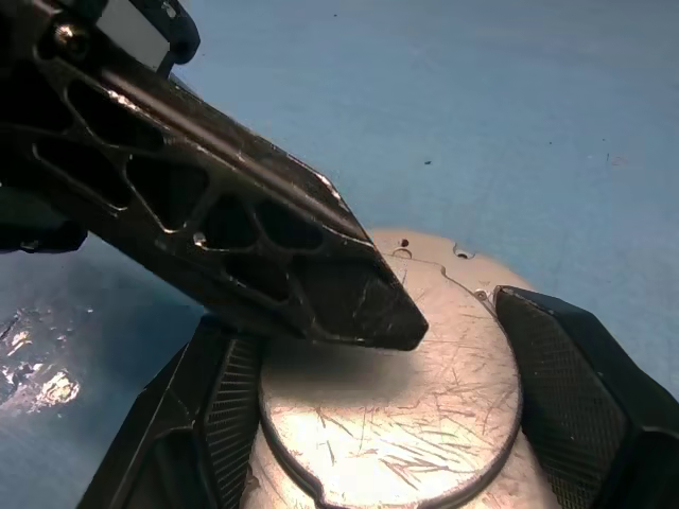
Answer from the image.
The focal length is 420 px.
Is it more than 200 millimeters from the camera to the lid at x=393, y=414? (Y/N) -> N
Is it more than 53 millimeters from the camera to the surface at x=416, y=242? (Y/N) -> Y
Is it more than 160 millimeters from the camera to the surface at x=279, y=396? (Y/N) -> N
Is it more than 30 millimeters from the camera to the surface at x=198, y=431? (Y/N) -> Y
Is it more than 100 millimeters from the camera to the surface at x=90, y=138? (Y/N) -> N
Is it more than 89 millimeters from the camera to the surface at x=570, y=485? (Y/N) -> N
